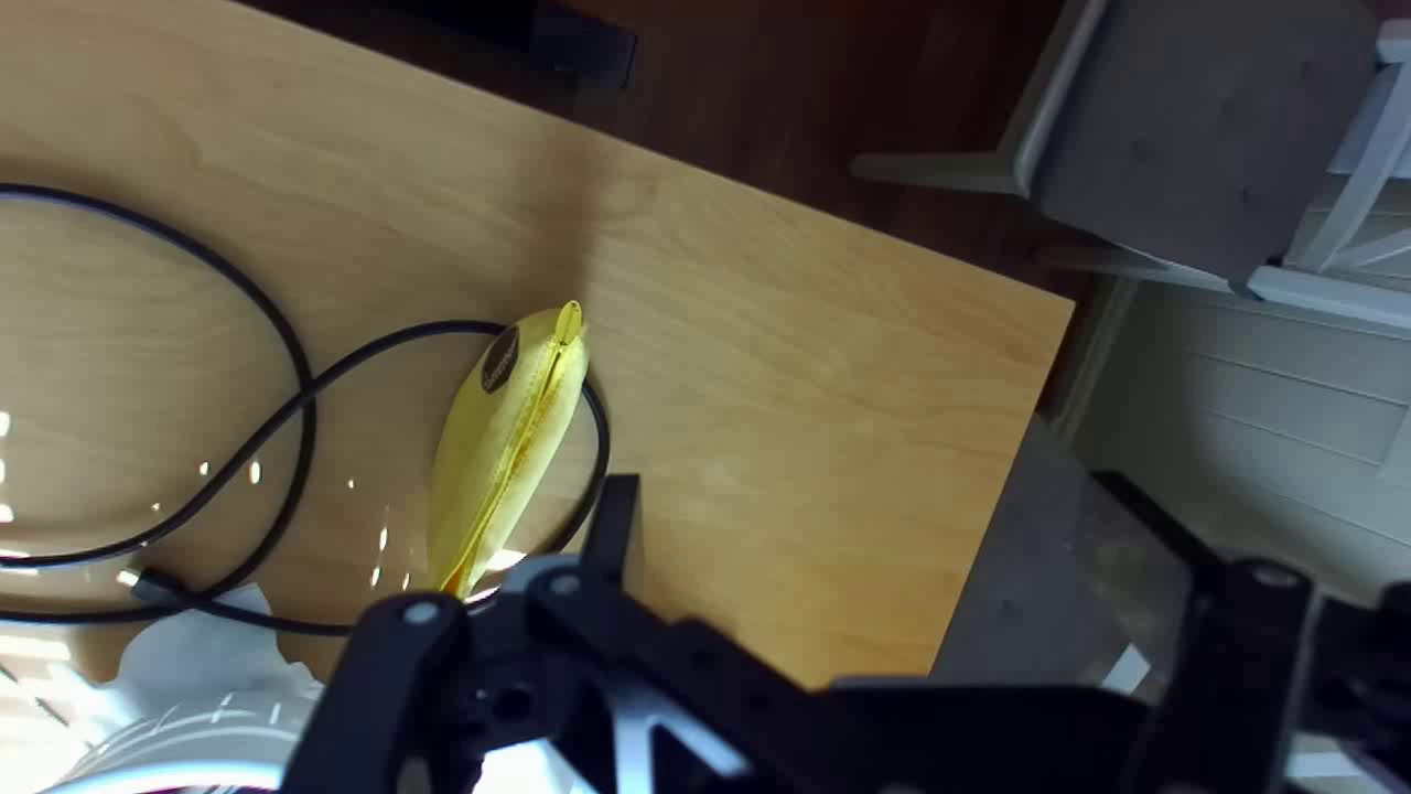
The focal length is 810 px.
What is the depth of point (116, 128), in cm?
43.7
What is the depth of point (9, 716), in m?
0.500
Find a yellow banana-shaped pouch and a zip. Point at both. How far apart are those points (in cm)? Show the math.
Yellow banana-shaped pouch: pixel (469, 447), depth ≈ 50.2 cm
Zip: pixel (521, 447), depth ≈ 49.2 cm
Offset in the image plane ≈ 3.5 cm
Depth offset = 50.2 - 49.2 = 1.0 cm
Total distance = sqrt(offset in the image plane^2 + depth offset^2) = sqrt(3.5^2 + 1.0^2) = 3.6 cm
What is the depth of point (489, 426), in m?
0.490
